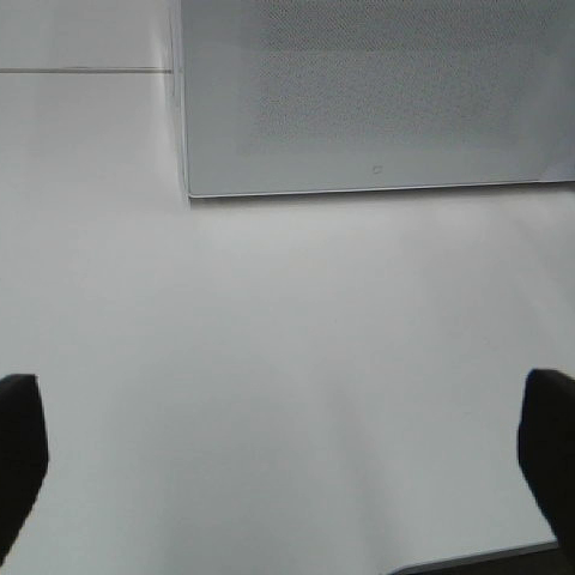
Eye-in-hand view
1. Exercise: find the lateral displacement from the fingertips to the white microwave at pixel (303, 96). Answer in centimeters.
Right by 1.8 cm
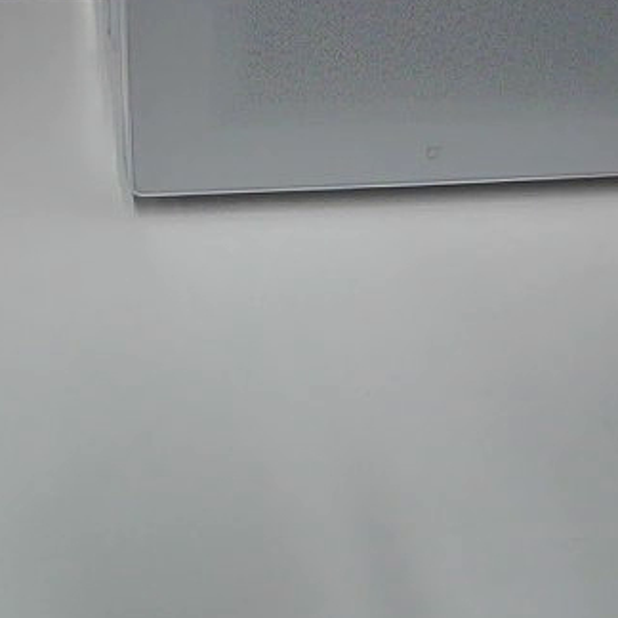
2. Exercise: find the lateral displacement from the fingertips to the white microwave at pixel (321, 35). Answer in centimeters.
Right by 2.0 cm
